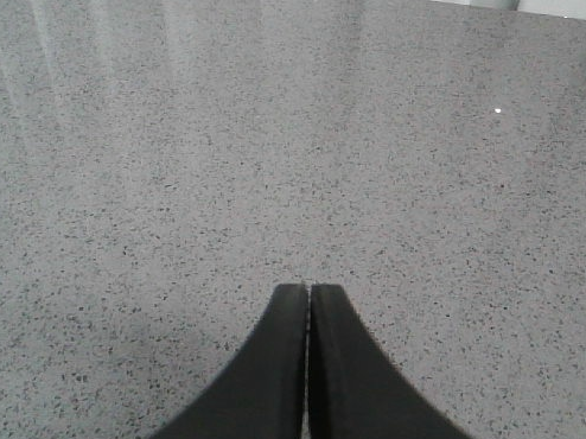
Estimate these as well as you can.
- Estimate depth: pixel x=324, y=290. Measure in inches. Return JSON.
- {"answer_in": 4.4}
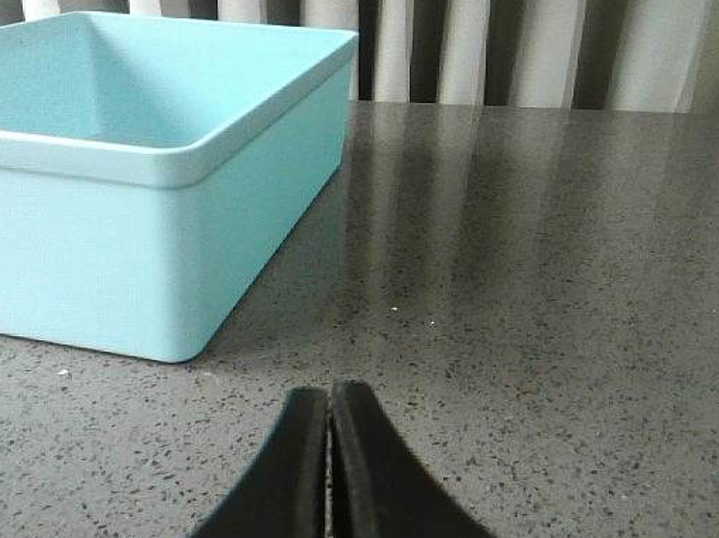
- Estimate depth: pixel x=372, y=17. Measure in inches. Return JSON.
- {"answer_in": 28.8}
